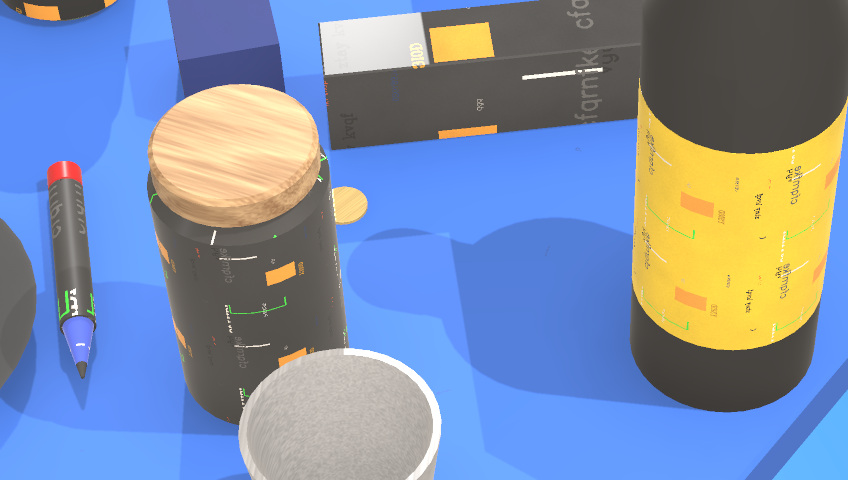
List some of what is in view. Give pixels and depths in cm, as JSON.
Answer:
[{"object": "marker", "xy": [72, 259], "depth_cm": 95.0}, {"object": "box", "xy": [480, 70], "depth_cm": 97.9}]

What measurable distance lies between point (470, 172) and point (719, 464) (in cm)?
19.0

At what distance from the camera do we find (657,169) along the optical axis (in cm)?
81.9

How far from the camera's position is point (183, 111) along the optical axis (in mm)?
834

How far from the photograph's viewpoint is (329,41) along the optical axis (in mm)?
987

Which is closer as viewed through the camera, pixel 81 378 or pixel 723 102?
pixel 723 102

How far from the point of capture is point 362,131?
39.36 inches

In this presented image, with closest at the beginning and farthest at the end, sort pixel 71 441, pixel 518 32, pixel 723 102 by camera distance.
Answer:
pixel 723 102
pixel 71 441
pixel 518 32

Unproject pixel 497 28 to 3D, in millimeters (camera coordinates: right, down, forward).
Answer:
(33, -94, 988)

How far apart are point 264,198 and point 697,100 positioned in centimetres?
15.9

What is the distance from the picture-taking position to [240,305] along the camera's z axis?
84.0 centimetres

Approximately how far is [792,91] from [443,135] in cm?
26.7

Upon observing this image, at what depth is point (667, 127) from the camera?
0.798 metres

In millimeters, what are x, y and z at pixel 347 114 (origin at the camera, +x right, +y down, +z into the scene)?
(-34, -56, 991)

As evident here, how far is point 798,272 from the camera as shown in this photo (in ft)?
2.775

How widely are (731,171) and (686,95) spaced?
3.6 cm

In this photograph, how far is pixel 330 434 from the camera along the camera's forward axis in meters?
0.852

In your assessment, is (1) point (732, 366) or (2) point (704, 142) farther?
(1) point (732, 366)
